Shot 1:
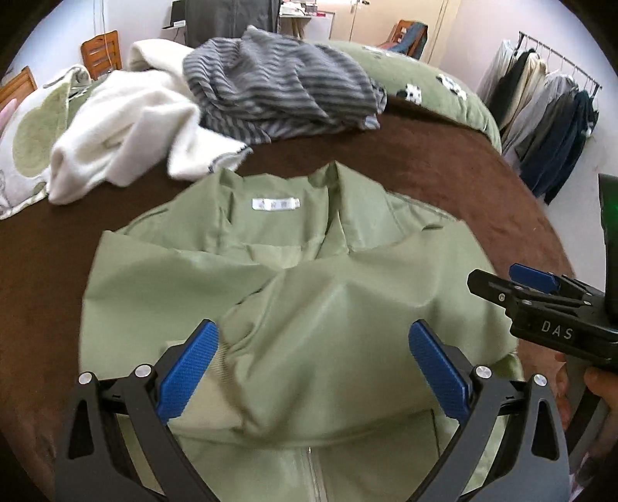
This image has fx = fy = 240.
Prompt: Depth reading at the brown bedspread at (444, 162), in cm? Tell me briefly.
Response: Close to 44.0 centimetres.

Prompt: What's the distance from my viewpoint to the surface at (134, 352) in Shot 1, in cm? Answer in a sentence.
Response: The surface at (134, 352) in Shot 1 sits about 17.5 centimetres away.

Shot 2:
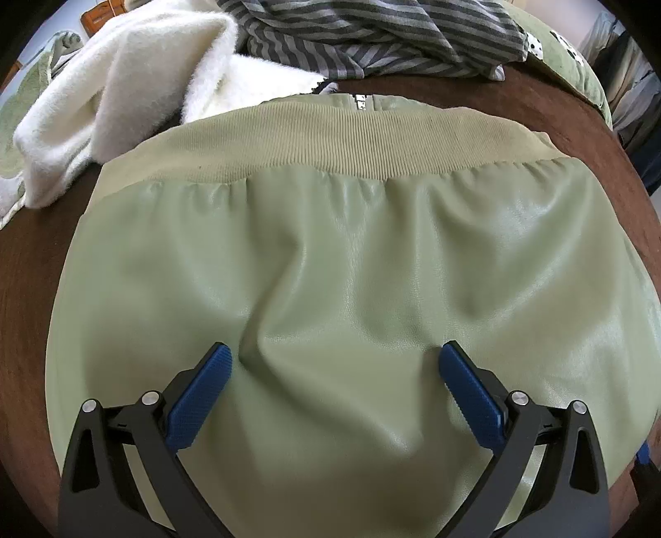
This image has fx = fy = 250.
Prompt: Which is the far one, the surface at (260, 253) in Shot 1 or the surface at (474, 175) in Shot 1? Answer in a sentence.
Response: It would be the surface at (474, 175) in Shot 1.

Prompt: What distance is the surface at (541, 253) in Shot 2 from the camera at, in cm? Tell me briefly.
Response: 11.3 centimetres.

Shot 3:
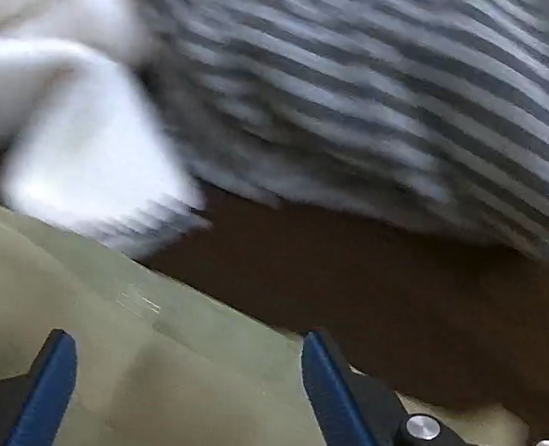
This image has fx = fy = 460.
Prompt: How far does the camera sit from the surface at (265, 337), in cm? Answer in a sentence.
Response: I'd say 23.7 centimetres.

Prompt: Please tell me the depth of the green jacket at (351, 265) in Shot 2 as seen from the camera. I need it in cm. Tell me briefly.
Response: 11.5 centimetres.

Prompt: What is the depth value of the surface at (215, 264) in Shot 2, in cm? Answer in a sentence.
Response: I'd say 11.3 centimetres.

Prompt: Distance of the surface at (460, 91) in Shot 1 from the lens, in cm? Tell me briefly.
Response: Depth: 52.2 centimetres.

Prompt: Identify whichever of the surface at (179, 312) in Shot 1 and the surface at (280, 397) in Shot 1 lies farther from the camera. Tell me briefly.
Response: Farther: the surface at (179, 312) in Shot 1

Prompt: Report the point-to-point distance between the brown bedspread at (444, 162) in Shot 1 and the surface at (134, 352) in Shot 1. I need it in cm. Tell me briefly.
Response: Close to 62.4 centimetres.

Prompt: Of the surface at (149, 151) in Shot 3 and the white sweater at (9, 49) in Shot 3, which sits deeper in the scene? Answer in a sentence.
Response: The surface at (149, 151) in Shot 3 is the farther one.

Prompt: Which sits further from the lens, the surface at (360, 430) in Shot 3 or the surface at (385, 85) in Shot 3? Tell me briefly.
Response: the surface at (385, 85) in Shot 3

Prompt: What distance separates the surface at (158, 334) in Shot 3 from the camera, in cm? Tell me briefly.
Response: 25.4 centimetres, roughly.

